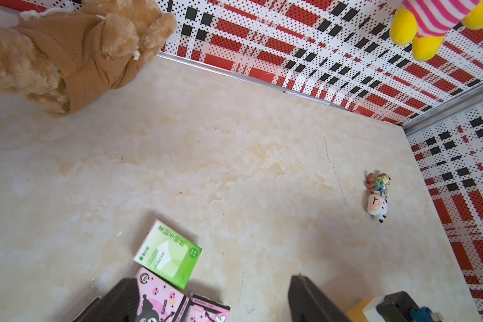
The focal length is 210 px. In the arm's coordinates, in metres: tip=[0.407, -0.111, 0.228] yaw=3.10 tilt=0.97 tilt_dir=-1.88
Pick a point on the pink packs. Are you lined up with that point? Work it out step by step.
Pink packs: at (159, 311)
Going straight down, the gripper lands at: (154, 281)
Error right in the image ≈ 0.009 m
Error up in the image ≈ -0.030 m
Image right, in the arm's axes = (cos(yaw), sin(yaw)) = (cos(3.10), sin(3.10)) = (-0.999, 0.042)
Image up, in the arm's axes = (-sin(yaw), cos(yaw)) = (-0.042, -0.999)
Move = error right · image right + error up · image up = 0.009 · (-0.999, 0.042) + (-0.030) · (-0.042, -0.999) = (-0.008, 0.030) m
Target = tip + move = (0.407, -0.111) + (-0.008, 0.030) = (0.399, -0.081) m
Distance to move = √((-0.008)² + 0.030²) = 0.031 m
Lined up (within 0.02 m)? 0.031 ≥ 0.02, so no
